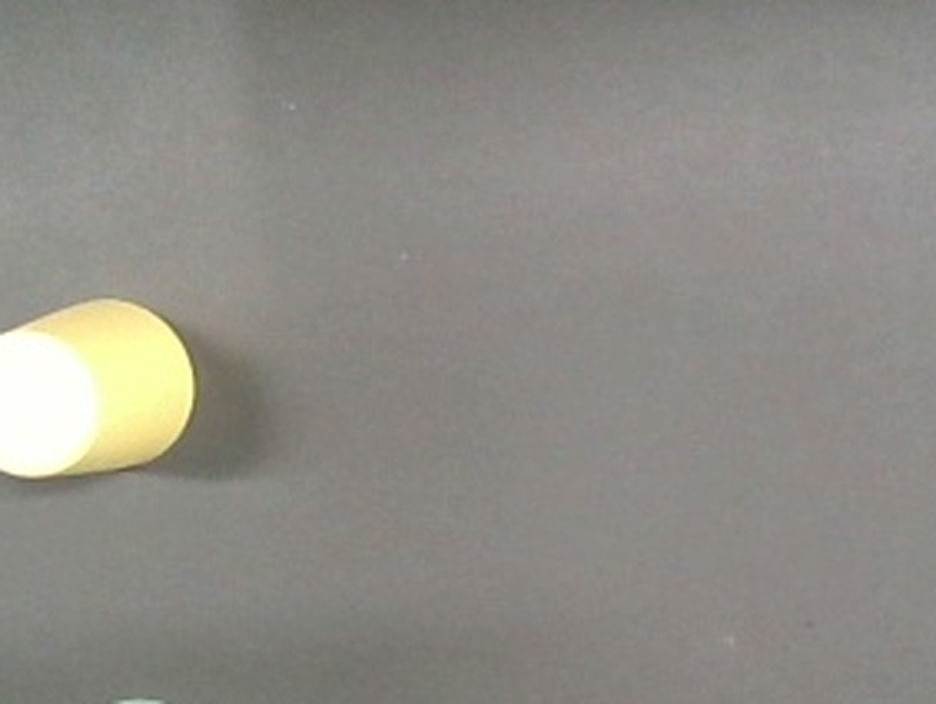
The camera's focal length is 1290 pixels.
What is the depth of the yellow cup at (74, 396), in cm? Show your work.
True size ≈ 6.6 cm
Edge pixels: (60, 309), (87, 470)
Size in pixels = √((87 - 60)² + (470 - 309)²) = 163 px
Distance = focal length × true size / size in pixels = 1290 × 6.6 / 163 = 52.2 cm
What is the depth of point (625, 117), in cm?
56.1
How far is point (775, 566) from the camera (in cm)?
58.8
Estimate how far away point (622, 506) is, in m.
0.584
